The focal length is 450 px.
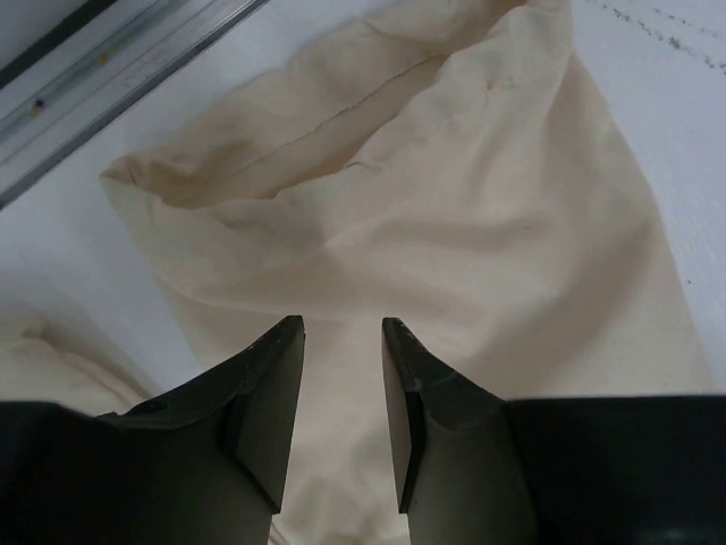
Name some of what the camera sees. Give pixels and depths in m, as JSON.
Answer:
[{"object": "metal strip", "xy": [115, 68], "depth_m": 0.182}]

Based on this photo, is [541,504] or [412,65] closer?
[541,504]

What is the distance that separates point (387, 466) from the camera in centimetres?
22.0

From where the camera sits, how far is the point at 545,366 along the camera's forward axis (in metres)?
0.218

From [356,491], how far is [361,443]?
0.026 m

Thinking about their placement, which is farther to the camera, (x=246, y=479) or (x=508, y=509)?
(x=246, y=479)

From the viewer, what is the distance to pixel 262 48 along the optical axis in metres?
0.184

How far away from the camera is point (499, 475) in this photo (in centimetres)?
4.3

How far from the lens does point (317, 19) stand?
7.26 inches

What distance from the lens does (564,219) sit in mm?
207

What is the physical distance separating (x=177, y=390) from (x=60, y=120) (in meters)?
0.160

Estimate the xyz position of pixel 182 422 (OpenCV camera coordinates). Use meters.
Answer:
(-0.025, 0.020, 0.061)

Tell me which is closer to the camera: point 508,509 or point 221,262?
point 508,509

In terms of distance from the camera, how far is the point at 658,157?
20.6cm

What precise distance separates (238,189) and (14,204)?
0.095 metres

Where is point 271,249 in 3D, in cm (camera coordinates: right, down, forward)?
(-4.1, -1.3, 19.1)

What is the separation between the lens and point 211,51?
0.599 feet

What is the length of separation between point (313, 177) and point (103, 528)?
0.166 m
